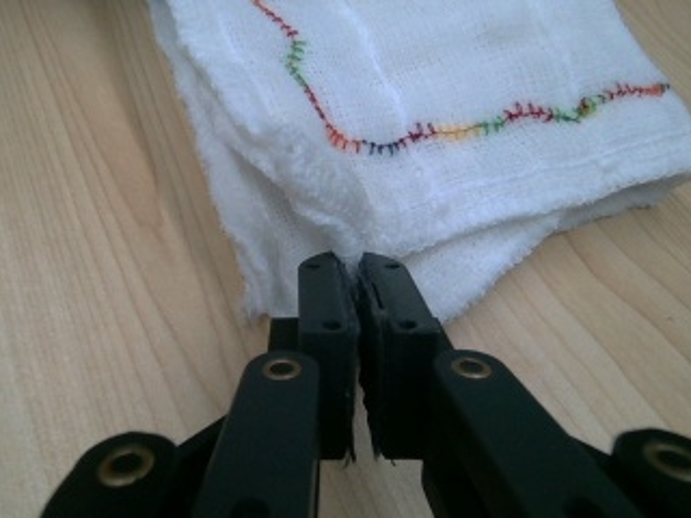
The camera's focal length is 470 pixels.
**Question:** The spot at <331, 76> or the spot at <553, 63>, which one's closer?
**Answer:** Of the spot at <553, 63> and the spot at <331, 76>, nearest the camera position is the spot at <331, 76>.

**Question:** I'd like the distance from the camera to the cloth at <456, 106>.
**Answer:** In this image, the depth of the cloth at <456, 106> is roughly 13.1 centimetres.

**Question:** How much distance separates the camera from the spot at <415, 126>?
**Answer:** The spot at <415, 126> has a depth from the camera of 12.7 centimetres.

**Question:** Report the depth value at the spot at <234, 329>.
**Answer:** From the lens, the spot at <234, 329> is about 11.1 centimetres away.

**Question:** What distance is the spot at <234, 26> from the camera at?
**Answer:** The camera sees the spot at <234, 26> at a depth of 10.2 centimetres.

